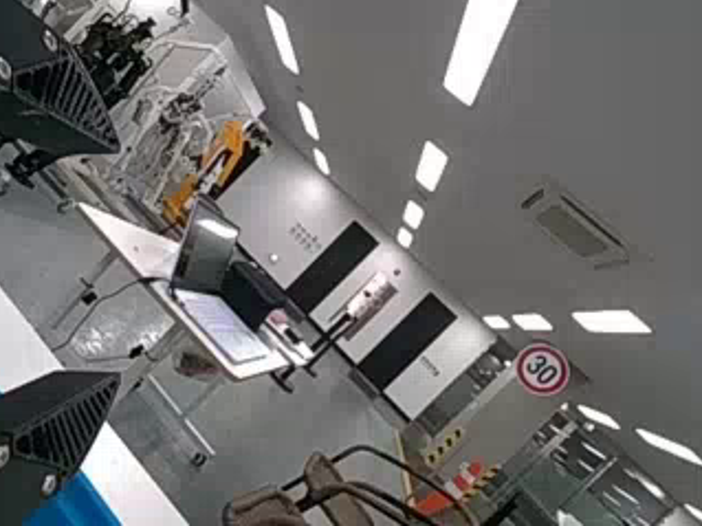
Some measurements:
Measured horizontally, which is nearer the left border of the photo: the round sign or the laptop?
The laptop.
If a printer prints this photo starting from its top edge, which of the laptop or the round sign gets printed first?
The laptop.
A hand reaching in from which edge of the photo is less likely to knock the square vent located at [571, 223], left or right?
Left.
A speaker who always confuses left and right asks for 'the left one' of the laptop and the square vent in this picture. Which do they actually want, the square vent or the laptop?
The square vent.
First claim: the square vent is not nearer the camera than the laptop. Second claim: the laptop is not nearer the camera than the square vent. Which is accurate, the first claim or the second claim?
The first claim.
